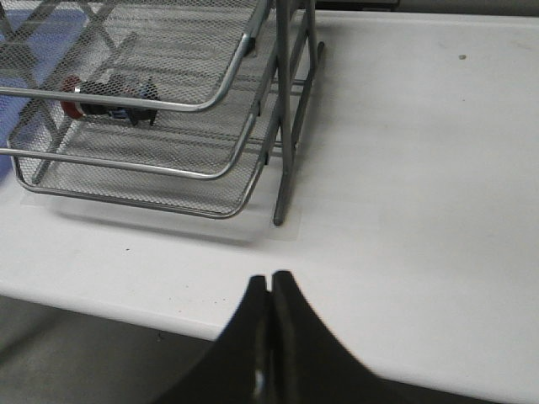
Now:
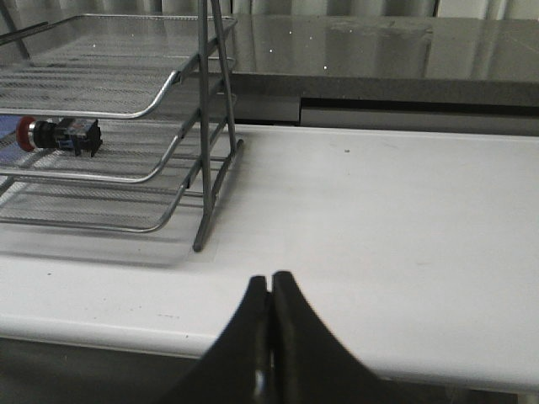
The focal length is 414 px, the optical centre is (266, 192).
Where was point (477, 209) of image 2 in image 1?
out of view
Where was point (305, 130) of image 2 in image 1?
[405, 18]
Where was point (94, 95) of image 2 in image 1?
[143, 52]
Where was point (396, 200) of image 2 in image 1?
[525, 146]
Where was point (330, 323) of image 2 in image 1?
[434, 338]
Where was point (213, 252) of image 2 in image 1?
[296, 227]
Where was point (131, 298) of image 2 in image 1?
[214, 287]
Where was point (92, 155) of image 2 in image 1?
[151, 123]
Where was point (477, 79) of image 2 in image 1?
out of view
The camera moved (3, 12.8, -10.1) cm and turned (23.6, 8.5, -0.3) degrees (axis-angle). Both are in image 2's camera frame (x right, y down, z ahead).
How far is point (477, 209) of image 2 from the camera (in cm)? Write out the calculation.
In image 1: out of view, so can't triangulate
Depth by eye ≈ 53.4 cm
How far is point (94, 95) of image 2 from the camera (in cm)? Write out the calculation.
In image 1: (143, 52)
Lens distortion: small
Without the rotation = (143, 52) rotated by (-23.6, -8.5, 0.3) degrees = (81, 224)
Parallax in y = 224 - 95 = 129 px
Pixels from centre = 224 - 192 = 32 px
Depth = (focal length * move down - pixels from centre * move ahead) / parallax = (414 * 12.8 - 32 * (-10.1)) / 129 = (5299.2 - (-323.2)) / 129 = 5622.4 / 129 = 43.6 cm
